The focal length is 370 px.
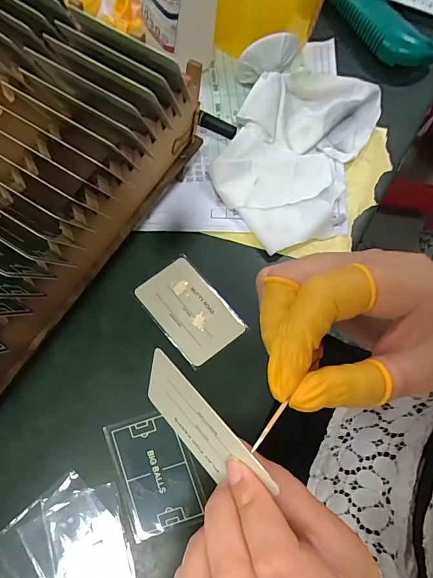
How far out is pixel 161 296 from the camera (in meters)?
0.317

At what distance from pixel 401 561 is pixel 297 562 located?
0.245 m

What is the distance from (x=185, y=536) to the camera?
23.0 centimetres

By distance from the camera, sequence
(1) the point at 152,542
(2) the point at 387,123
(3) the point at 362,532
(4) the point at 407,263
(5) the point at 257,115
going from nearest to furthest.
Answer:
1. (4) the point at 407,263
2. (1) the point at 152,542
3. (3) the point at 362,532
4. (5) the point at 257,115
5. (2) the point at 387,123

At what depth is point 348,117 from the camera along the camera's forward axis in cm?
42.1

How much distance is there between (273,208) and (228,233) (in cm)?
4.2

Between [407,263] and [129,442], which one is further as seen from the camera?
[129,442]

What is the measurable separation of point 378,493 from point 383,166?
29.4 cm

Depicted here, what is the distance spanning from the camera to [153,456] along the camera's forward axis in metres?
0.254

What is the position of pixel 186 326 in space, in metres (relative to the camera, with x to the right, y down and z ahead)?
(-0.028, 0.035, 0.308)

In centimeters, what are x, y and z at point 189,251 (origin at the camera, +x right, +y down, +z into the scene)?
(-2.8, -2.5, 34.4)

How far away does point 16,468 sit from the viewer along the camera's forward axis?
0.234 meters

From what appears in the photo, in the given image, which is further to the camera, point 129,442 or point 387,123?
point 387,123

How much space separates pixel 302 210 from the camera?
0.367 m

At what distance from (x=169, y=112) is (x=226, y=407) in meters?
0.218

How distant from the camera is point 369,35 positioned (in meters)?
0.463

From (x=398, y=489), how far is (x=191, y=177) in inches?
12.87

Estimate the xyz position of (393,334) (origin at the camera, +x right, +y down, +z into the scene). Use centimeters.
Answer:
(7.8, 2.6, 18.7)

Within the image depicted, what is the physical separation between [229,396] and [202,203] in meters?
0.174

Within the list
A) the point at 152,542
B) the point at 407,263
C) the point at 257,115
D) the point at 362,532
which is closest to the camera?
the point at 407,263

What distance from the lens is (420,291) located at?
17.1 centimetres

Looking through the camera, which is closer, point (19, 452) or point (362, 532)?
point (19, 452)

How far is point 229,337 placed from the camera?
0.309m
